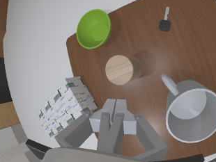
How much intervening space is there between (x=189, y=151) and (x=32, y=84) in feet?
1.953

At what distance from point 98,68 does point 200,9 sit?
0.273 m

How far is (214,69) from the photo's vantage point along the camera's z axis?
176 mm

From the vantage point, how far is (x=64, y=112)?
0.974 ft

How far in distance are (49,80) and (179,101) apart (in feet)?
1.309

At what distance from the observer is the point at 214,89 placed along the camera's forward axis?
0.180 meters

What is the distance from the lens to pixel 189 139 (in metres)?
0.147

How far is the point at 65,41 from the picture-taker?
13.50 inches

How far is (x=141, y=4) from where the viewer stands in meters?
0.227

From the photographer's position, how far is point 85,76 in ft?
1.050

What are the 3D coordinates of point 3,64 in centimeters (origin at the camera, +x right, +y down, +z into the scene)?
(-101.8, -9.8, 87.7)

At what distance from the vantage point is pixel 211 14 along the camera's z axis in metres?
0.158

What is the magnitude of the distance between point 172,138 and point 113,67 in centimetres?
21.3

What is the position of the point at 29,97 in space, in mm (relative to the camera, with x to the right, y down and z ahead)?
(-374, 86, 502)

